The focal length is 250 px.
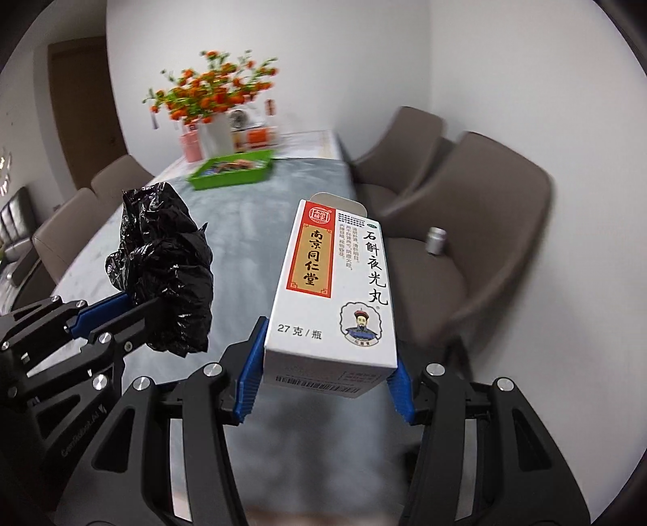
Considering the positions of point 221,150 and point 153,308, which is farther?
point 221,150

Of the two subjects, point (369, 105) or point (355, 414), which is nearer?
point (355, 414)

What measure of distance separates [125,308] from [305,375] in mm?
107

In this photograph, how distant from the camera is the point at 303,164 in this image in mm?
680

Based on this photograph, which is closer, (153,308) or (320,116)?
(153,308)

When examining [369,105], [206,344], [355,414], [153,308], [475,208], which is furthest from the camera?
[369,105]

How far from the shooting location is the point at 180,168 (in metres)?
0.877

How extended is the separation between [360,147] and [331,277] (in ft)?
3.998

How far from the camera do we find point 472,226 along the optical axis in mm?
642

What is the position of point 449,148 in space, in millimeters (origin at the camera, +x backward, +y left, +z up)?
(-816, -499, 439)

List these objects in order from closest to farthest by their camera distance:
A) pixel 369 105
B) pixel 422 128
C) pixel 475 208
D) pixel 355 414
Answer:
1. pixel 355 414
2. pixel 475 208
3. pixel 422 128
4. pixel 369 105

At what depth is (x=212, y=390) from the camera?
0.065 meters

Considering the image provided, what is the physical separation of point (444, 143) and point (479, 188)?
1.050 feet

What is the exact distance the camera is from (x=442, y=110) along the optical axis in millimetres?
880

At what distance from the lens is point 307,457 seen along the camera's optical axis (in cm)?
17.7

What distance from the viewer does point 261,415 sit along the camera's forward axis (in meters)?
0.211

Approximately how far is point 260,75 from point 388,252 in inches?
29.34

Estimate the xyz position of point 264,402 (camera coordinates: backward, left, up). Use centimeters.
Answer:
(-22.3, 6.1, -14.8)

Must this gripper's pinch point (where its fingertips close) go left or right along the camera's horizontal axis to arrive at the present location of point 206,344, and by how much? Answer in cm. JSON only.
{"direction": "left", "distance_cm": 6.7}

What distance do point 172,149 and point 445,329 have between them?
147.9cm

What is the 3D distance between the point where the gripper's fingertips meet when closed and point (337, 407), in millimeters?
141

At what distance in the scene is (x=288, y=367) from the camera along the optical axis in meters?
0.081

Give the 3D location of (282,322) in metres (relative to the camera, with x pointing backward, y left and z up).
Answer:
(-0.079, 0.013, -0.020)

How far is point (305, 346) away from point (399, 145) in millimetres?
1074

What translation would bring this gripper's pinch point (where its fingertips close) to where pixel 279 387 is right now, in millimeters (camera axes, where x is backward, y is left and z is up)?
(-106, 47, -98)

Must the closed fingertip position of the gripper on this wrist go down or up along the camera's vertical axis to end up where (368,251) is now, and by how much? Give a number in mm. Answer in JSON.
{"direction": "up", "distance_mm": 41}

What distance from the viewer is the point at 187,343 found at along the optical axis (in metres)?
0.115
